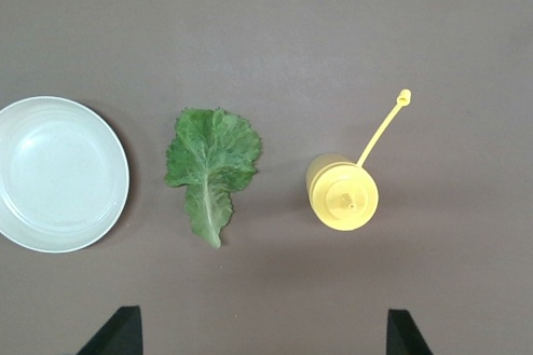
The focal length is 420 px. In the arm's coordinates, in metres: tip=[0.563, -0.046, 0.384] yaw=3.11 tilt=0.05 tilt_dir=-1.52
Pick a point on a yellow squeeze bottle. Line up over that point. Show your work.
Yellow squeeze bottle: at (342, 190)
Spot straight below the gripper: (286, 192)
Error right in the image: about 0.054 m
Error up in the image: about 0.024 m
Image right, in the arm's axes = (cos(yaw), sin(yaw)) = (cos(3.11), sin(3.11)) = (-1.000, 0.032)
Image up, in the arm's axes = (-sin(yaw), cos(yaw)) = (-0.032, -1.000)
Move = error right * image right + error up * image up = 0.054 * (-1.000, 0.032) + 0.024 * (-0.032, -1.000) = (-0.055, -0.022) m
Target = tip + move = (0.563, -0.046) + (-0.055, -0.022) = (0.508, -0.068) m
Distance to move = sqrt((-0.055)^2 + (-0.022)^2) = 0.059 m
Lined up already (within 0.02 m)? 0.059 >= 0.02, so no
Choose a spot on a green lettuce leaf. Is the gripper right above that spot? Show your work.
Green lettuce leaf: at (213, 152)
Spot straight below the gripper: (286, 192)
Error right in the image: about -0.092 m
Error up in the image: about 0.054 m
Image right, in the arm's axes = (cos(yaw), sin(yaw)) = (cos(3.11), sin(3.11)) = (-1.000, 0.032)
Image up, in the arm's axes = (-sin(yaw), cos(yaw)) = (-0.032, -1.000)
Move = error right * image right + error up * image up = -0.092 * (-1.000, 0.032) + 0.054 * (-0.032, -1.000) = (0.090, -0.057) m
Target = tip + move = (0.563, -0.046) + (0.090, -0.057) = (0.653, -0.103) m
Distance to move = sqrt(0.090^2 + (-0.057)^2) = 0.107 m
Lined up (within 0.02 m)? 0.107 >= 0.02, so no
